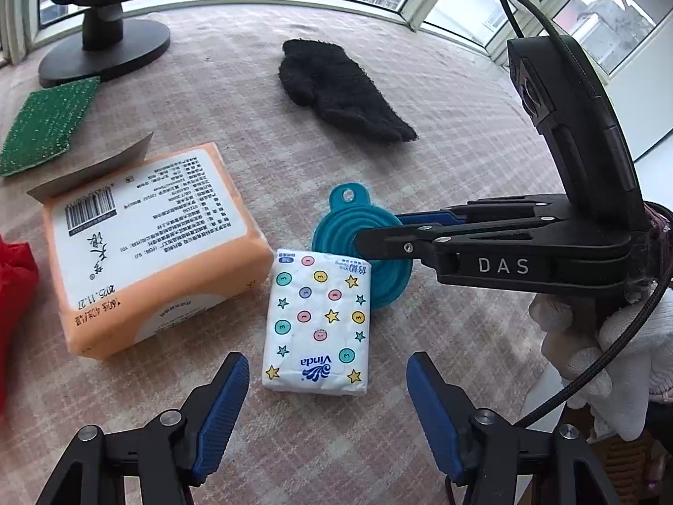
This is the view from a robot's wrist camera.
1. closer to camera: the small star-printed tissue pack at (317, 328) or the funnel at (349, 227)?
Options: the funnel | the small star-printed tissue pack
the small star-printed tissue pack
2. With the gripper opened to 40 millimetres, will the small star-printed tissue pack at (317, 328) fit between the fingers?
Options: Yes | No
No
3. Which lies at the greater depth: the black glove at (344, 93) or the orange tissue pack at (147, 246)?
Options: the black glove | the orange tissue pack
the black glove
